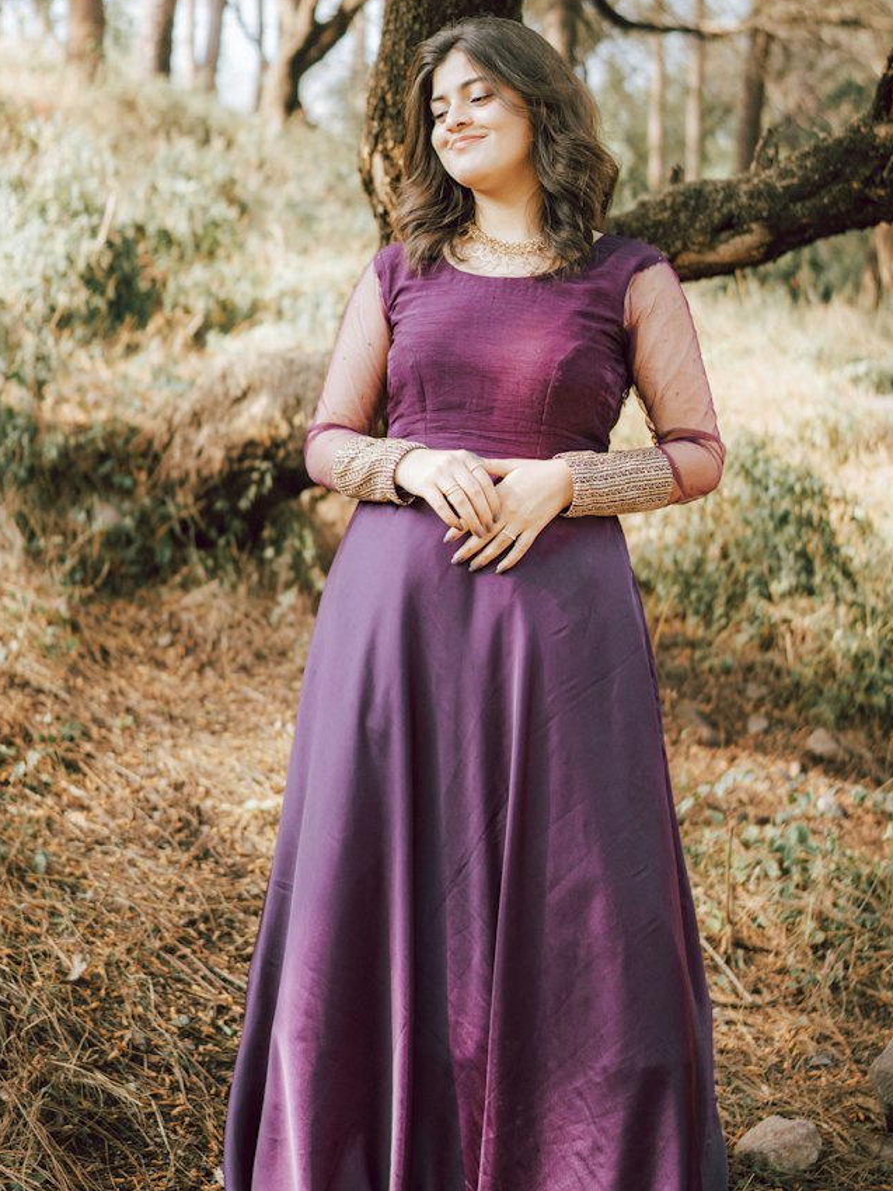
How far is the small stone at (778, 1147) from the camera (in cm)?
292.2
